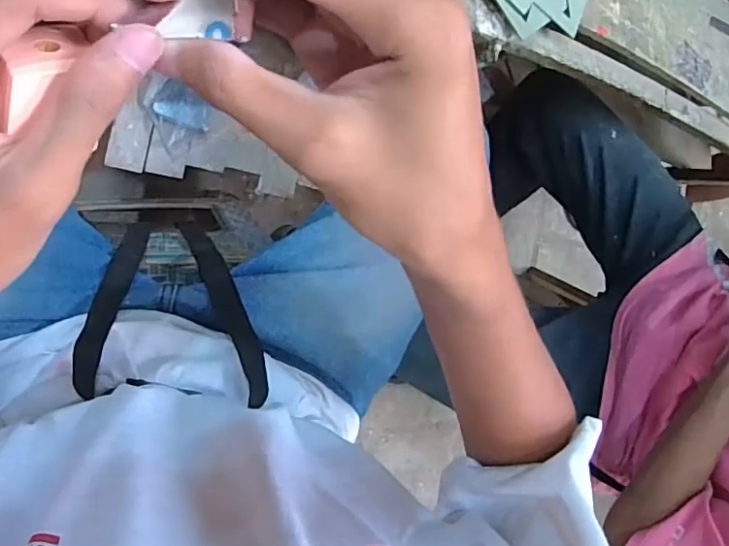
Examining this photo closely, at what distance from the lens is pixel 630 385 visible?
0.642m

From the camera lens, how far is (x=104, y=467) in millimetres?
237

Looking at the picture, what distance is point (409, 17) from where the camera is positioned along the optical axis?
139 millimetres

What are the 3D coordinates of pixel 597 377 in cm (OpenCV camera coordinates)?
(28.8, 12.0, 67.7)

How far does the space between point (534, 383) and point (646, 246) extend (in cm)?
53.8

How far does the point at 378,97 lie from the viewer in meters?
0.154

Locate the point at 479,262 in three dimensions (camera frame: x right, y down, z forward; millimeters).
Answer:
(38, -3, 194)

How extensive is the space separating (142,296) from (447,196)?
0.367 metres

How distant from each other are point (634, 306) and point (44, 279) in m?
0.641

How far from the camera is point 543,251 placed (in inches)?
52.71

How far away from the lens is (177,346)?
1.399 feet

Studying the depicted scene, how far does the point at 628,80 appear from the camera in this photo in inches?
24.69

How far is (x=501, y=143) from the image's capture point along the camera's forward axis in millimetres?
864

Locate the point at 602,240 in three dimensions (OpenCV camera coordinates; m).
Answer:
(0.326, -0.041, 0.761)

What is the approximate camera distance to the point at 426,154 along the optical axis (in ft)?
0.528
